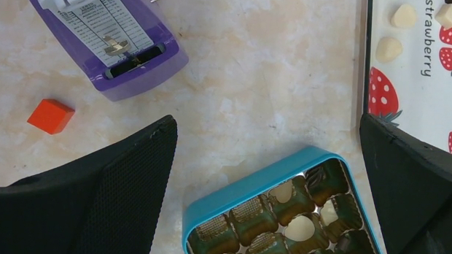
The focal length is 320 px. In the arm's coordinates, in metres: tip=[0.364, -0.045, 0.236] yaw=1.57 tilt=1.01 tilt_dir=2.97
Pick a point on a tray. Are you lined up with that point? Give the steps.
Tray: pixel (442, 103)
Where the gripper would land if lowered vertically: (218, 119)
Offset right in the image ≈ 0.305 m
Offset up in the image ≈ 0.024 m
Image right, in the arm's axes = (cos(yaw), sin(yaw)) = (cos(1.57), sin(1.57)) = (0.001, 1.000)
Image up, in the arm's axes = (-sin(yaw), cos(yaw)) = (-1.000, 0.001)
Move = offset right × image right + offset up × image up = 0.305 × (0.001, 1.000) + 0.024 × (-1.000, 0.001) = (-0.024, 0.305) m
New position = tip + move = (0.364, -0.045) + (-0.024, 0.305) = (0.340, 0.260) m
Length of the move = √((-0.024)² + 0.305²) = 0.306 m
Lined up (within 0.02 m)? 0.306 ≥ 0.02, so no
